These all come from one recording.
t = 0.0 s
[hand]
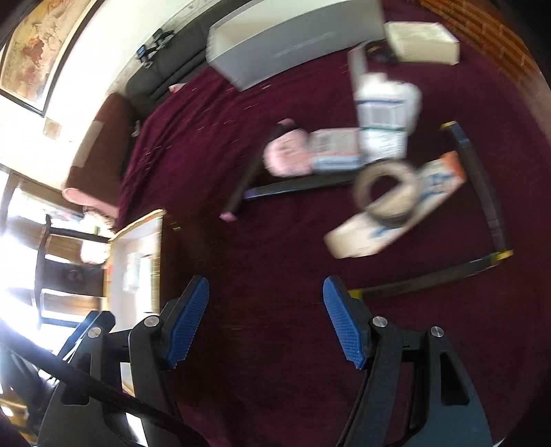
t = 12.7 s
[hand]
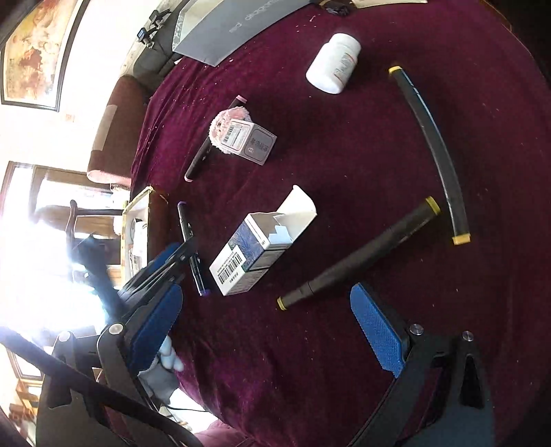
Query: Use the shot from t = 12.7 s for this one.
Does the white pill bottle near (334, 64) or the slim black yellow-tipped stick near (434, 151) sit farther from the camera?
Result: white pill bottle
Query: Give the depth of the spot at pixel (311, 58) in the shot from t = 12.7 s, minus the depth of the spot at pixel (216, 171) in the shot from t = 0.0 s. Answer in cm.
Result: -12.1
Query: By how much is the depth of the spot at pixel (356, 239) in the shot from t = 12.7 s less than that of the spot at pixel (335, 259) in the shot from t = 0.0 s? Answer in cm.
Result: 3.7
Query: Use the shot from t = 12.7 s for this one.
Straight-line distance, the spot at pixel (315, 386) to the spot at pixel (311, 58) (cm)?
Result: 33.7
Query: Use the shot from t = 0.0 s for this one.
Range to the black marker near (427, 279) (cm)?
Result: 13.4
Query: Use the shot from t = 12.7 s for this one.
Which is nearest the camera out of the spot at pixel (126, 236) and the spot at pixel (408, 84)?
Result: spot at pixel (408, 84)
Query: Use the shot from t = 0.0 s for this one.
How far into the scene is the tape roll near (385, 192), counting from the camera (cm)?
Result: 17.3
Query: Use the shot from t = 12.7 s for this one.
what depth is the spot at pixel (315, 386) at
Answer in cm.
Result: 15.0
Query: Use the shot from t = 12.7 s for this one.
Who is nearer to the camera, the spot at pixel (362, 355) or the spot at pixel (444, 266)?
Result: spot at pixel (444, 266)
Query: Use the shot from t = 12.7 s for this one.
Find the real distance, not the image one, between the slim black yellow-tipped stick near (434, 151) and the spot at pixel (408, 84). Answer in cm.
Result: 6.0
